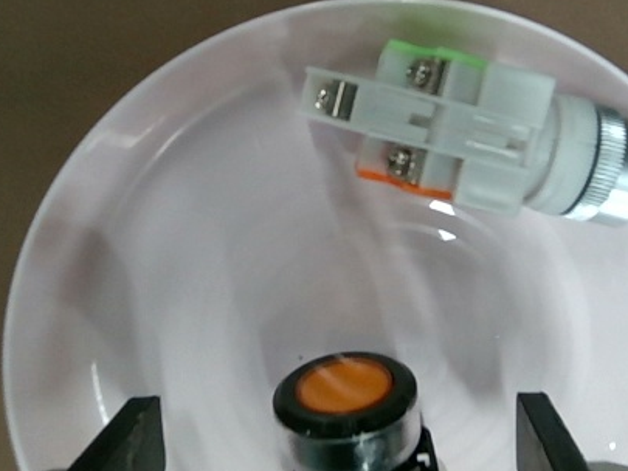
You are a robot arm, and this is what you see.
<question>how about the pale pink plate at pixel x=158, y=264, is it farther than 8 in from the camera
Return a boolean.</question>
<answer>false</answer>
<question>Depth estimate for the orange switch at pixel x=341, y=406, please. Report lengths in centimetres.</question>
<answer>It's roughly 13.7 cm from the lens.</answer>
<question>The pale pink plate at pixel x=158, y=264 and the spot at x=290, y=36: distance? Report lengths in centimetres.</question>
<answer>Around 6.7 cm.</answer>
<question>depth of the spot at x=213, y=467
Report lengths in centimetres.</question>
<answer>Depth: 17.2 cm.</answer>
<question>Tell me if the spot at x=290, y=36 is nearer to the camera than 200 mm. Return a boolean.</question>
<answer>true</answer>
